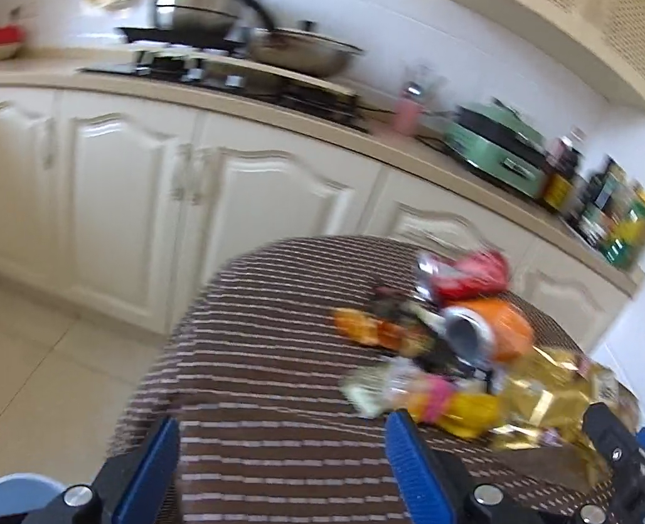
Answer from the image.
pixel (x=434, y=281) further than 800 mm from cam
no
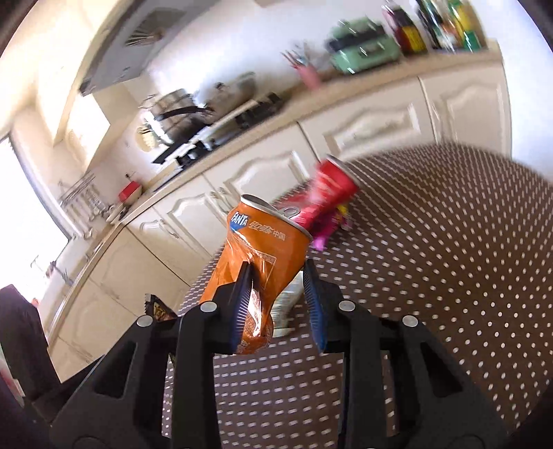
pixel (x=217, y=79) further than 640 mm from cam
yes
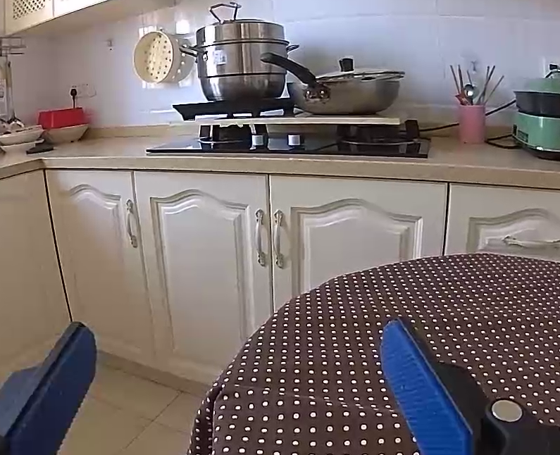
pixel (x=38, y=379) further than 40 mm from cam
yes
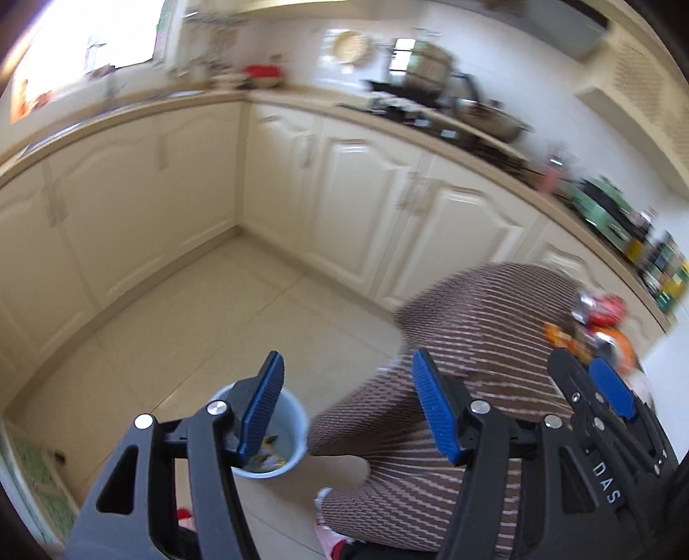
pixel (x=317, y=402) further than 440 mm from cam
yes
